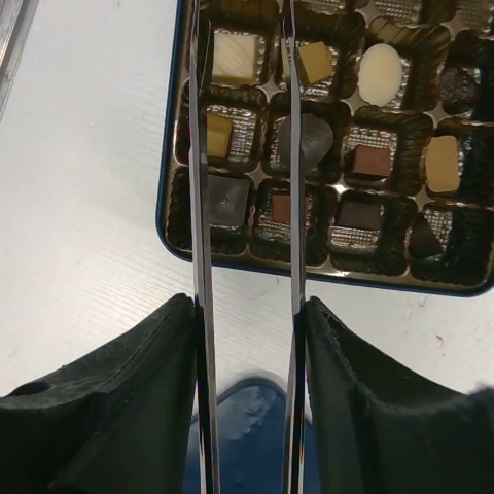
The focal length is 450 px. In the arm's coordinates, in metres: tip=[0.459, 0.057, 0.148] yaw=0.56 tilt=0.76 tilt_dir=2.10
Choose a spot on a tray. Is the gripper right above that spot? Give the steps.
Tray: pixel (491, 36)
Going straight down, the gripper lands at: (249, 266)
Gap right in the picture ≈ 0.124 m
Gap up in the picture ≈ 0.118 m
Picture right, in the arm's axes = (cos(yaw), sin(yaw)) = (cos(0.56), sin(0.56)) = (0.847, 0.531)
Picture up, in the arm's axes = (-sin(yaw), cos(yaw)) = (-0.531, 0.847)
Move = gap right · picture right + gap up · picture up = 0.124 · (0.847, 0.531) + 0.118 · (-0.531, 0.847) = (0.042, 0.166) m
Target = tip + move = (0.459, 0.057) + (0.042, 0.166) = (0.501, 0.223) m
Length of the move = √(0.042² + 0.166²) = 0.171 m
Lined up (within 0.02 m)? 0.171 ≥ 0.02, so no
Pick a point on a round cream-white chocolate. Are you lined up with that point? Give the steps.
Round cream-white chocolate: pixel (379, 82)
Going straight down, the gripper lands at: (249, 266)
Gap right in the picture ≈ 0.071 m
Gap up in the picture ≈ 0.098 m
Picture right, in the arm's axes = (cos(yaw), sin(yaw)) = (cos(0.56), sin(0.56)) = (0.847, 0.531)
Picture up, in the arm's axes = (-sin(yaw), cos(yaw)) = (-0.531, 0.847)
Move = gap right · picture right + gap up · picture up = 0.071 · (0.847, 0.531) + 0.098 · (-0.531, 0.847) = (0.008, 0.121) m
Target = tip + move = (0.459, 0.057) + (0.008, 0.121) = (0.467, 0.178) m
Length of the move = √(0.008² + 0.121²) = 0.121 m
Lined up (within 0.02 m)? 0.121 ≥ 0.02, so no
